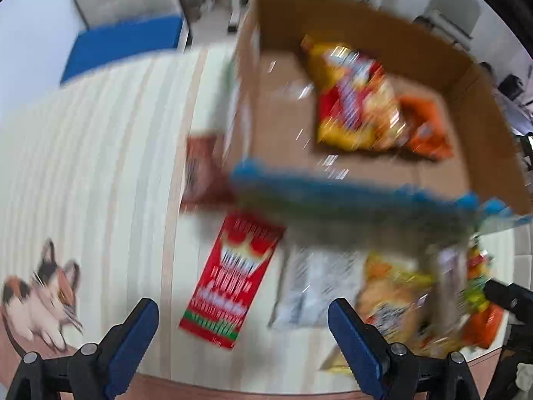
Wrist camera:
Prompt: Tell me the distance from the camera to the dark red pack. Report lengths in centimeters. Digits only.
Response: 24.1

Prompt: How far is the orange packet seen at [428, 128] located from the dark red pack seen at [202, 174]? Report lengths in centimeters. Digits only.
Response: 25.9

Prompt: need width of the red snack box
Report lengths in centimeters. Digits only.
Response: 5.6

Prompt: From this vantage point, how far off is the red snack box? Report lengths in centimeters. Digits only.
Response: 22.4

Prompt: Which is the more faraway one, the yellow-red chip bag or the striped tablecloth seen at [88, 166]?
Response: striped tablecloth

